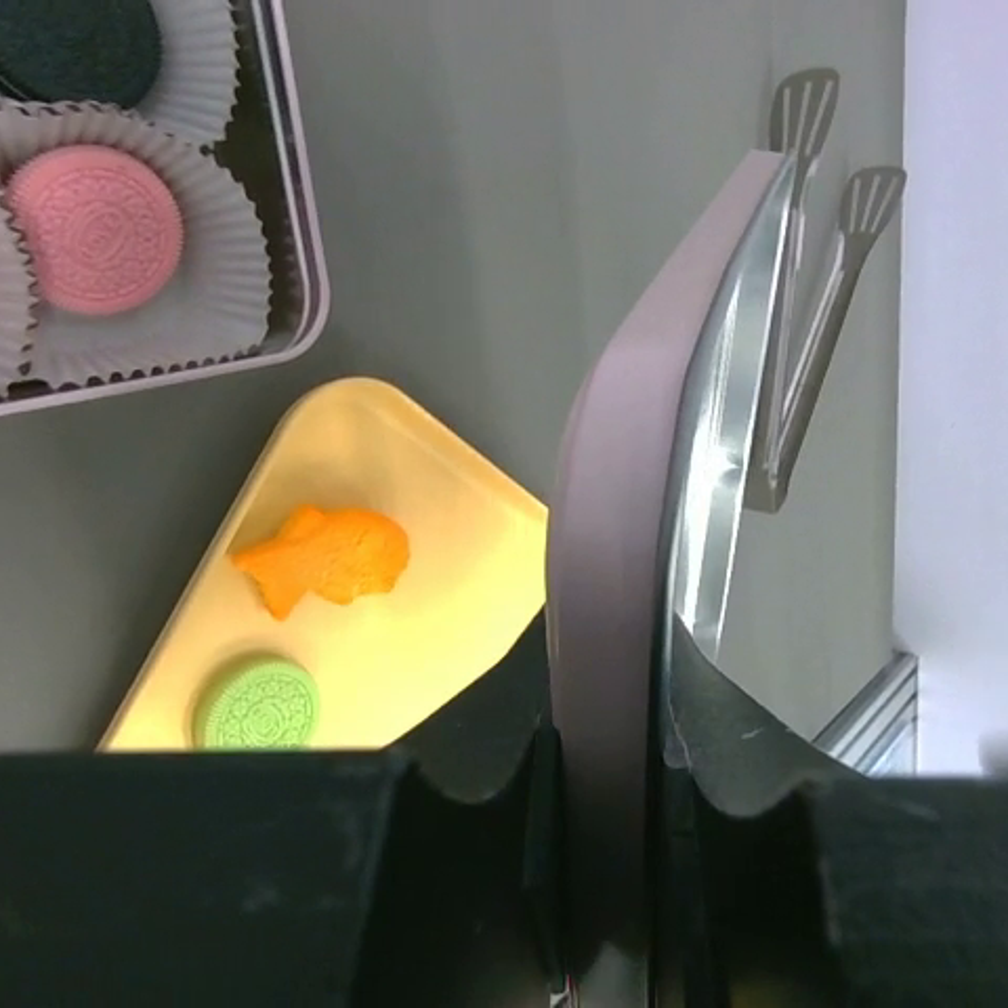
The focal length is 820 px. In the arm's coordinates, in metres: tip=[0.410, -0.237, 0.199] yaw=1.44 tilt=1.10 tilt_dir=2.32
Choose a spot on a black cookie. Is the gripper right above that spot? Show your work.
Black cookie: at (57, 43)
Going straight down, the gripper lands at: (180, 528)
Offset right in the image ≈ -0.033 m
Offset up in the image ≈ 0.130 m
Image right, in the arm's axes = (cos(yaw), sin(yaw)) = (cos(1.44), sin(1.44)) = (0.130, 0.991)
Image up, in the arm's axes = (-sin(yaw), cos(yaw)) = (-0.991, 0.130)
Move = offset right · image right + offset up · image up = -0.033 · (0.130, 0.991) + 0.130 · (-0.991, 0.130) = (-0.133, -0.016) m
Target = tip + move = (0.410, -0.237) + (-0.133, -0.016) = (0.277, -0.253) m
Length of the move = √((-0.133)² + (-0.016)²) = 0.134 m
Lined up (within 0.02 m)? 0.134 ≥ 0.02, so no
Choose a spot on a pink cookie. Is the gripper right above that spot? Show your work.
Pink cookie: at (97, 225)
Going straight down, the gripper lands at: (180, 528)
Offset right in the image ≈ -0.028 m
Offset up in the image ≈ 0.085 m
Image right, in the arm's axes = (cos(yaw), sin(yaw)) = (cos(1.44), sin(1.44)) = (0.130, 0.991)
Image up, in the arm's axes = (-sin(yaw), cos(yaw)) = (-0.991, 0.130)
Move = offset right · image right + offset up · image up = -0.028 · (0.130, 0.991) + 0.085 · (-0.991, 0.130) = (-0.088, -0.017) m
Target = tip + move = (0.410, -0.237) + (-0.088, -0.017) = (0.322, -0.254) m
Length of the move = √((-0.088)² + (-0.017)²) = 0.090 m
Lined up (within 0.02 m)? 0.090 ≥ 0.02, so no
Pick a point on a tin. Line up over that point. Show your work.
Tin: at (288, 211)
Going straight down, the gripper lands at: (180, 528)
Offset right in the image ≈ 0.014 m
Offset up in the image ≈ 0.093 m
Image right, in the arm's axes = (cos(yaw), sin(yaw)) = (cos(1.44), sin(1.44)) = (0.130, 0.991)
Image up, in the arm's axes = (-sin(yaw), cos(yaw)) = (-0.991, 0.130)
Move = offset right · image right + offset up · image up = 0.014 · (0.130, 0.991) + 0.093 · (-0.991, 0.130) = (-0.090, 0.026) m
Target = tip + move = (0.410, -0.237) + (-0.090, 0.026) = (0.320, -0.211) m
Length of the move = √((-0.090)² + 0.026²) = 0.094 m
Already lined up (within 0.02 m)? 0.094 ≥ 0.02, so no
